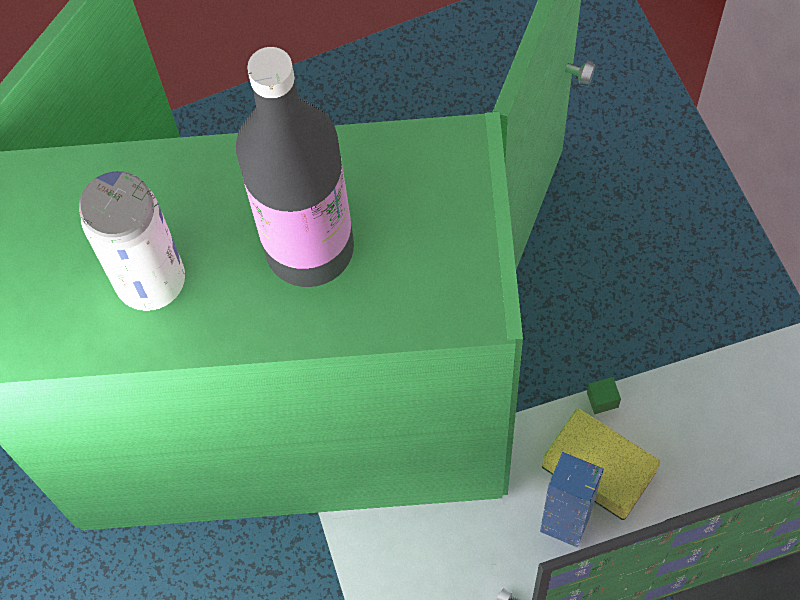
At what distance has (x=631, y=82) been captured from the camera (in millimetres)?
1986

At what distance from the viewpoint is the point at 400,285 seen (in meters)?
1.363

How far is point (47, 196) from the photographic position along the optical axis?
55.32 inches

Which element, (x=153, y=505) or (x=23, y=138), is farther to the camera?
(x=153, y=505)

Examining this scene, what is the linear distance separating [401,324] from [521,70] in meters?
0.259

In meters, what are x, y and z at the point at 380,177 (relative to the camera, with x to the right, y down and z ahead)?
(-0.017, -0.105, 1.400)

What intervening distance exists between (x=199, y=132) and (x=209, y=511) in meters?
0.484

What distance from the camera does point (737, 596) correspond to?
1.740 meters

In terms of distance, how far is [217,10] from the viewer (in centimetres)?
289.9

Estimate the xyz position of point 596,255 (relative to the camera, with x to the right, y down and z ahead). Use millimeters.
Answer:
(229, -52, 1903)

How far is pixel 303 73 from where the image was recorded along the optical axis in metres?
2.007

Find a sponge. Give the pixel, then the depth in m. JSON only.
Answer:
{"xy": [609, 454], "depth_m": 1.774}

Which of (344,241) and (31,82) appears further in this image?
(31,82)

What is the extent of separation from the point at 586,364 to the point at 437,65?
42.5cm

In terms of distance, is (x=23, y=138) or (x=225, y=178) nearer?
(x=225, y=178)

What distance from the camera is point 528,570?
5.804 ft

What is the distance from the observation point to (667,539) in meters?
1.390

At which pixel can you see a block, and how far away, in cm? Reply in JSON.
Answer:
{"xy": [603, 395], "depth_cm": 180.6}

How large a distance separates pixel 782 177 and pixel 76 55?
4.093ft
